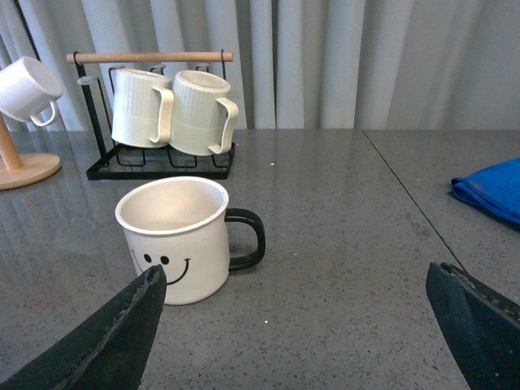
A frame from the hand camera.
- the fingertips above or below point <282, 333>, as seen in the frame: Above
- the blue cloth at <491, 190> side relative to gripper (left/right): Right
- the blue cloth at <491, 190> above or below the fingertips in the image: Above
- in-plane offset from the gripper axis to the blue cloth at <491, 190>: Right by 11.1 inches, then down by 4.8 inches
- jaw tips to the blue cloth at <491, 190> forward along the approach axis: 11.0 inches
